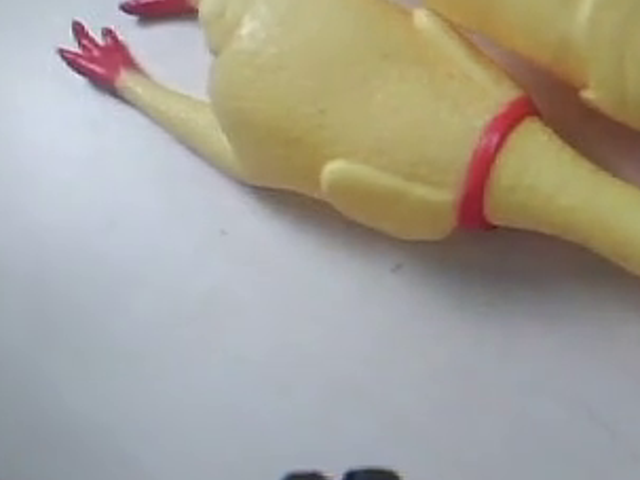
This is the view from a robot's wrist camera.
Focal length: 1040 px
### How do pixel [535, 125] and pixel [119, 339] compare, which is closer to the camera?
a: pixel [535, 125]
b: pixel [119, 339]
a

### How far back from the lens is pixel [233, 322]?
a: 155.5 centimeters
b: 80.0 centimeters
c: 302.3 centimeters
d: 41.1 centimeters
d

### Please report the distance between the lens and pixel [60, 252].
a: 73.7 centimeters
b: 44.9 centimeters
b

